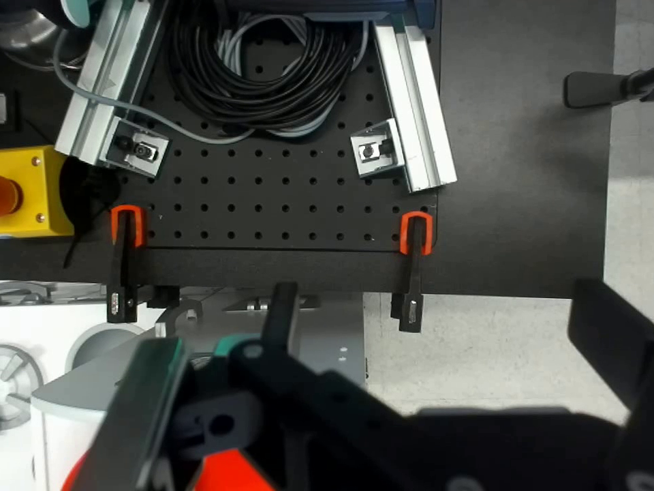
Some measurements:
### please estimate depth for point <511, 420>
Measure in mm. Just the number.
93

### please estimate depth for point <165, 335>
Measure in mm. Just the number.
539

### please estimate depth for point <60, 245>
Measure in mm. Just the number.
497

